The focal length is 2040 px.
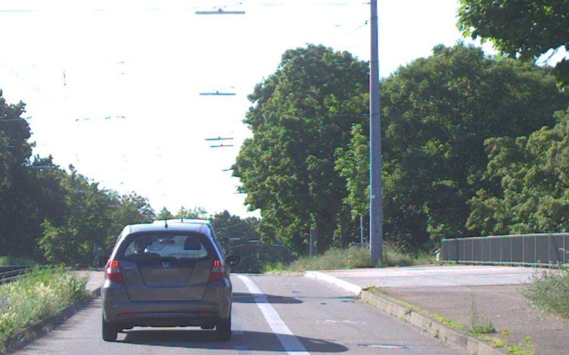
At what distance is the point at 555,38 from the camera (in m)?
28.9

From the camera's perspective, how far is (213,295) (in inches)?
986

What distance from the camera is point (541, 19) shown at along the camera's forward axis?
95.8 feet

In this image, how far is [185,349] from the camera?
24740 millimetres

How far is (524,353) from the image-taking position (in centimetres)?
2245

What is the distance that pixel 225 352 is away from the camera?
23806 mm

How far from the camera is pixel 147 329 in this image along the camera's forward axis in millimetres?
25727

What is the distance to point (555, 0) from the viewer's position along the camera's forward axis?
2899 centimetres
